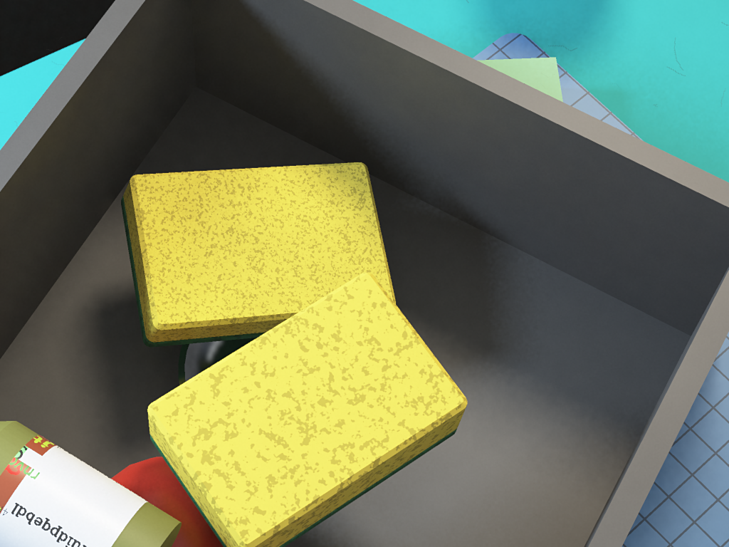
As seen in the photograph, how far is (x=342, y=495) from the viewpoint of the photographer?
2.211ft

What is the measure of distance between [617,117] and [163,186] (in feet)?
0.830

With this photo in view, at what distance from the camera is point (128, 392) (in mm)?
796

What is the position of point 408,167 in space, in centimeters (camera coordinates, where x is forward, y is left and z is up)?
(83.1, -2.2, 5.1)

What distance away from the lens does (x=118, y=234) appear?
0.833 m

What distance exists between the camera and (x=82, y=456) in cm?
78.0

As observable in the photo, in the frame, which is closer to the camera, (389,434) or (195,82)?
(389,434)

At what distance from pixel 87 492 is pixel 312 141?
0.275 m

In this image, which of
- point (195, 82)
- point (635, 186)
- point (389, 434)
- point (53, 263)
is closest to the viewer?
point (389, 434)

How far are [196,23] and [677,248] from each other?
0.252 metres

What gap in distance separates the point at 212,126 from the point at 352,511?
0.214 m

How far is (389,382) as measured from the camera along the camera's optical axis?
2.237ft

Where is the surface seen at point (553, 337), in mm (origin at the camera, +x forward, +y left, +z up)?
(821, -91, -31)

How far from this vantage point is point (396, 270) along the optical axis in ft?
2.731

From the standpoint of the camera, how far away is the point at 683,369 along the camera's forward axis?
2.257 ft

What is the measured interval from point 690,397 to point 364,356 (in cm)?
13.1

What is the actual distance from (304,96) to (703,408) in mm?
241

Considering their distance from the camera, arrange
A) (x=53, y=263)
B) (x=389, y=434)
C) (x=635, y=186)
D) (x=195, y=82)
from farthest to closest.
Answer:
(x=195, y=82)
(x=53, y=263)
(x=635, y=186)
(x=389, y=434)

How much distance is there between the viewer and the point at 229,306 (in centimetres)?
75.5

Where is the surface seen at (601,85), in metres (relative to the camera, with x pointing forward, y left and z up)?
(0.892, -0.124, 0.098)

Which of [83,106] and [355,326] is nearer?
[355,326]

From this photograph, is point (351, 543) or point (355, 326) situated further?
point (351, 543)

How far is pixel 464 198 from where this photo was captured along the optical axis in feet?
2.717
